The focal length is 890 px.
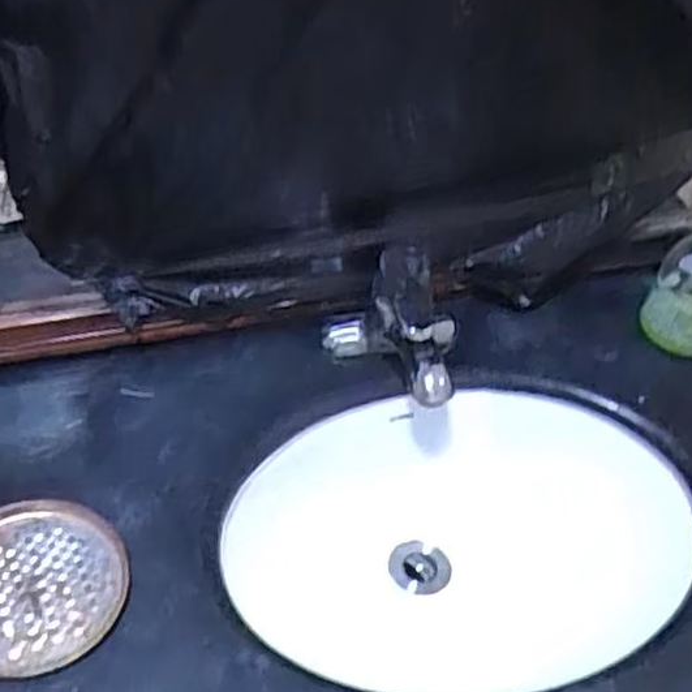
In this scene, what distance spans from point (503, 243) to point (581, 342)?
135 millimetres

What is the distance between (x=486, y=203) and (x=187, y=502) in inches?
14.84

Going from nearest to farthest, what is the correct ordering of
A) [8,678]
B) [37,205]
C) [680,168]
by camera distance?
[8,678] → [37,205] → [680,168]

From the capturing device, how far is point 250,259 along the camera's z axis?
79.5 cm

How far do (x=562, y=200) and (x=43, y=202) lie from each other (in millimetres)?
462

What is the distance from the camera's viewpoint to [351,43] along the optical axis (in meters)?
0.665

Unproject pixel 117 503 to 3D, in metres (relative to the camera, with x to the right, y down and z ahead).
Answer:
(-0.185, 0.128, 0.697)

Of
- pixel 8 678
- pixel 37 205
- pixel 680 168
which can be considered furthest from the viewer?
pixel 680 168

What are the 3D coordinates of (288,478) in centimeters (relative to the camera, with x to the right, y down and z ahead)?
(-5.8, 13.4, 87.8)

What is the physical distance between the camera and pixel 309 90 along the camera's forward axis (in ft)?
2.200

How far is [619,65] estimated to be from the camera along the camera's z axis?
75.2cm

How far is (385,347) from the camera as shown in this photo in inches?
33.14

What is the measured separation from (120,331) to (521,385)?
37.7 centimetres

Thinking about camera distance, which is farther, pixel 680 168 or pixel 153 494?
pixel 680 168

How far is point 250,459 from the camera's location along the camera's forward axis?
0.737m

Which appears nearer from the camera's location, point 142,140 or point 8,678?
point 8,678

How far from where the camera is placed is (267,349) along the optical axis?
0.840 metres

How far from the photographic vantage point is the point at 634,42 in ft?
2.413

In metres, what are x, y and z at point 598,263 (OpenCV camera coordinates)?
(0.247, -0.078, 0.910)

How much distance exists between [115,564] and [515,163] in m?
0.476

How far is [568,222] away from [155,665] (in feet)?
1.803

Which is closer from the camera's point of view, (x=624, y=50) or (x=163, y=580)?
(x=163, y=580)

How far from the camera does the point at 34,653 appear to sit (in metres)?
0.600
